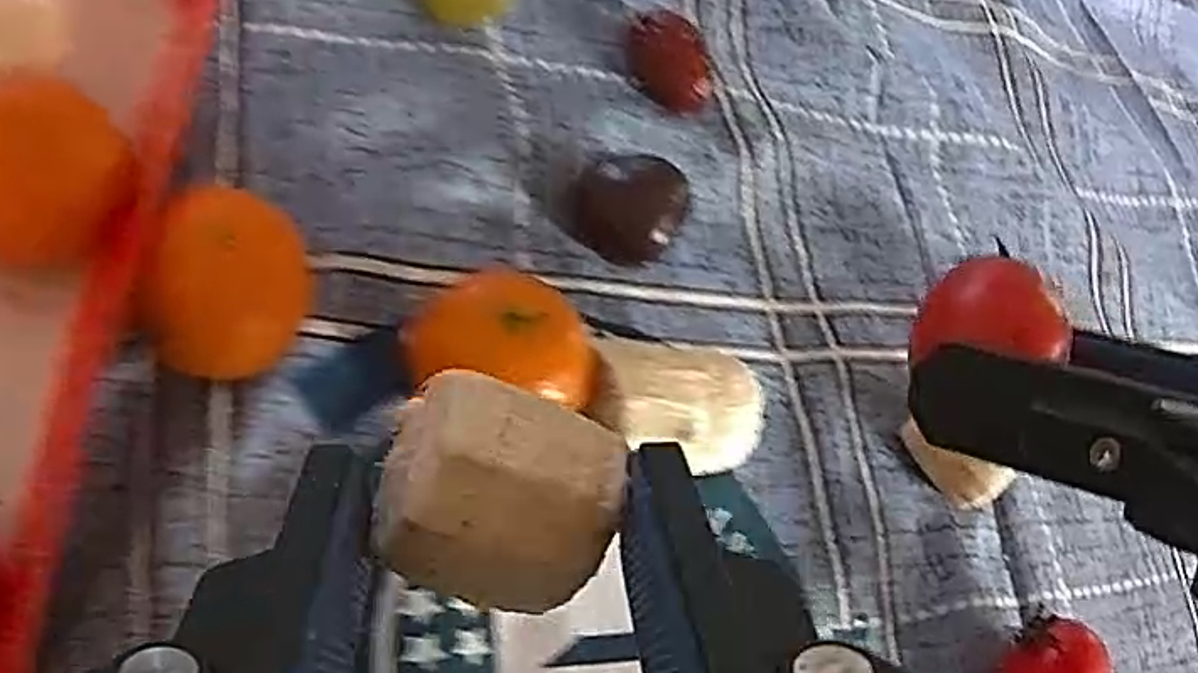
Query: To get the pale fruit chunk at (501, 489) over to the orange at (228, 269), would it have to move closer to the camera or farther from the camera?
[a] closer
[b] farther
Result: b
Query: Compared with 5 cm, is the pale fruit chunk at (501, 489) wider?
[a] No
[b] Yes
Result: a
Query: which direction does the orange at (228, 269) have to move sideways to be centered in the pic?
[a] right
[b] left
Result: a
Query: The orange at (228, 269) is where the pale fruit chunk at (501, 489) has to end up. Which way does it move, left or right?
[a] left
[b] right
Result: a
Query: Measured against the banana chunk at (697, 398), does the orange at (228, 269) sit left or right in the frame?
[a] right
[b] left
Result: b
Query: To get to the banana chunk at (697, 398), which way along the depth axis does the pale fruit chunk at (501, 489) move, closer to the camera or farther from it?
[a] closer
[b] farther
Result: b
